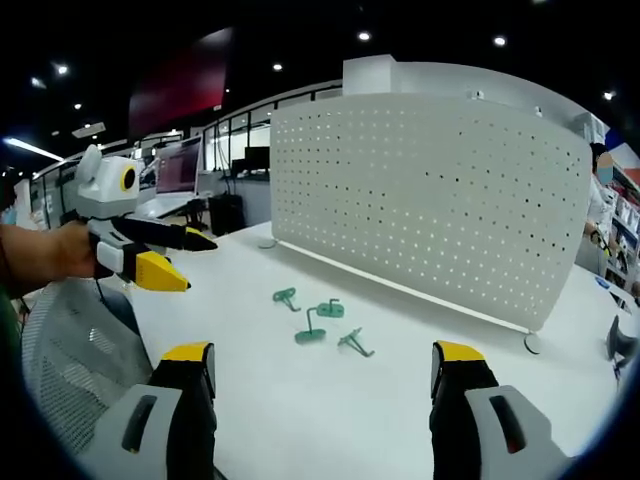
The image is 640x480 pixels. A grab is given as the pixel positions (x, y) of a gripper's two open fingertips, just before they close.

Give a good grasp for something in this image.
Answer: [[264, 300], [303, 293]]

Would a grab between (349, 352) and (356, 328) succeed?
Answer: Yes

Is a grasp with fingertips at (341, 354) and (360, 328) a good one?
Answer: Yes

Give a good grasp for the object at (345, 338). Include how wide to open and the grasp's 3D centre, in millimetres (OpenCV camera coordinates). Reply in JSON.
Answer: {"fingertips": [[329, 354], [369, 329]], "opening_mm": 77, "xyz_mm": [38, 132, 276]}

